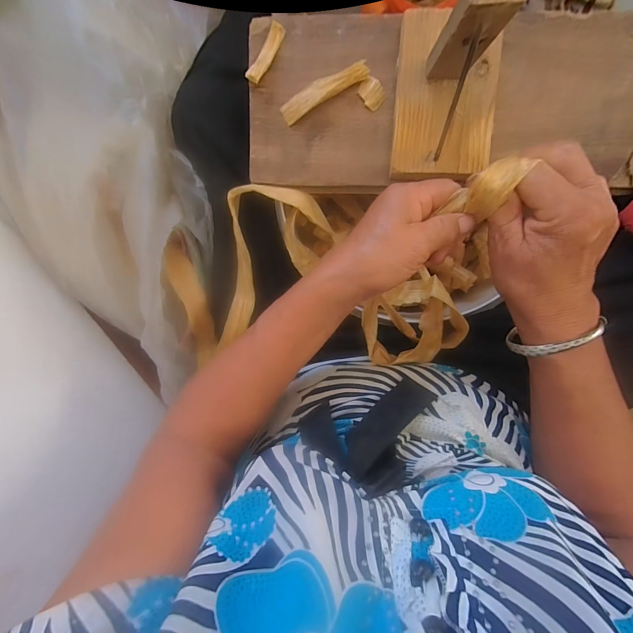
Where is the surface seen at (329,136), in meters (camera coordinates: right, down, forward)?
(0.013, -0.181, 0.328)

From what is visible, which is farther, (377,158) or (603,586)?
(377,158)

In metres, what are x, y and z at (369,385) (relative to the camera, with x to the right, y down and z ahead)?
(0.048, 0.062, 0.293)

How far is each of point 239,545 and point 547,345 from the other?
0.796ft

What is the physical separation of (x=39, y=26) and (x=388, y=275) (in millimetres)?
453

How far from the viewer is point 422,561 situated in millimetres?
174

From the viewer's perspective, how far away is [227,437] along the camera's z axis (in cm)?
26.1

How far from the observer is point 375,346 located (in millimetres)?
331

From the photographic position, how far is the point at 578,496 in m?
0.245

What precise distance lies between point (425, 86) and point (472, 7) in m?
0.096

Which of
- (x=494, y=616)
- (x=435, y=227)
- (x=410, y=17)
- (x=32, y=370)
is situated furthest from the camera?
(x=32, y=370)

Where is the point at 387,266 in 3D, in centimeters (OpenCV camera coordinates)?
(4.8, -3.4, 21.9)

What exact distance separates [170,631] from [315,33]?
445 mm

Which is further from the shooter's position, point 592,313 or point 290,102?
point 290,102

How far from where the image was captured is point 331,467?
0.695ft

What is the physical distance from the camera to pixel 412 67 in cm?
29.8

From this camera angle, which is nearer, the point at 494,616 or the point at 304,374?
the point at 494,616

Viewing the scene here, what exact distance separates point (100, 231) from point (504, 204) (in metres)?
0.378

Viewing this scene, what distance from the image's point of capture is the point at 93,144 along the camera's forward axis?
0.320m

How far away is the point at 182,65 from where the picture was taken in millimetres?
411

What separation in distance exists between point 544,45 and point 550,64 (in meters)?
0.017

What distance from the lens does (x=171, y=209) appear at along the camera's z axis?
31.5cm

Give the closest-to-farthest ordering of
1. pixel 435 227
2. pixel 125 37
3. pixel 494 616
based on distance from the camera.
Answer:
pixel 494 616 → pixel 435 227 → pixel 125 37
